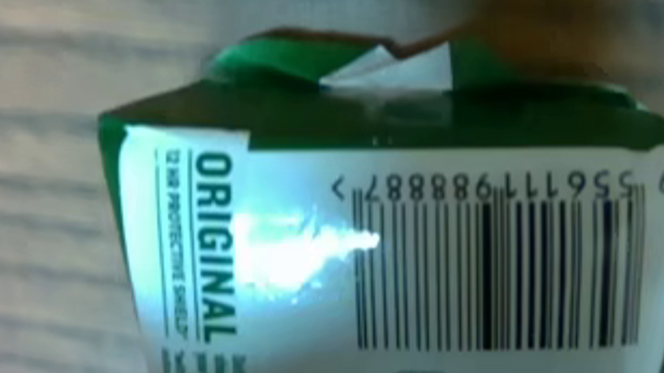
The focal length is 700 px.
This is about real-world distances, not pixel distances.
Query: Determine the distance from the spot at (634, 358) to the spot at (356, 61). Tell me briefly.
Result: I get 45 mm.
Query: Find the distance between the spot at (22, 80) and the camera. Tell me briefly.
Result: Somewhere near 95 mm.
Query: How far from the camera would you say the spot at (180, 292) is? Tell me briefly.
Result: Roughly 64 mm.
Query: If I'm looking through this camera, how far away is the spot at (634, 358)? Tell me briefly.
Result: 61 mm.
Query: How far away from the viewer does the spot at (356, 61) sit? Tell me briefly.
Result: Maybe 83 mm.
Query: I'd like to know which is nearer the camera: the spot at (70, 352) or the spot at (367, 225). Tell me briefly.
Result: That would be the spot at (367, 225).
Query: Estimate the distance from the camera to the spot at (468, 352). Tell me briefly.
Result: That's 62 mm.
